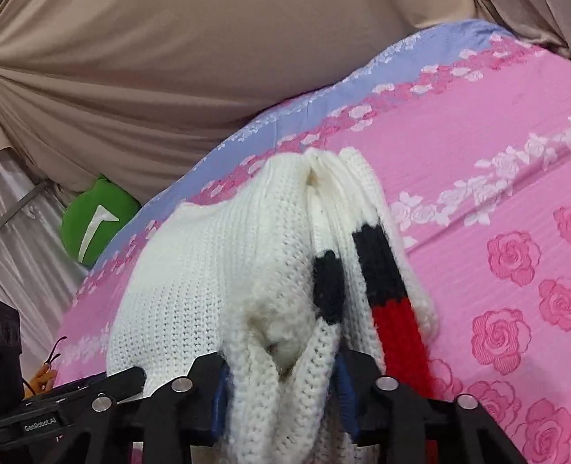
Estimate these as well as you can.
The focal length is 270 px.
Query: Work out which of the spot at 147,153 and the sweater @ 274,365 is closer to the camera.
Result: The sweater @ 274,365.
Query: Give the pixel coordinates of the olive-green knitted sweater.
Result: Not found.
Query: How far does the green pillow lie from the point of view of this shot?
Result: 0.841 m.
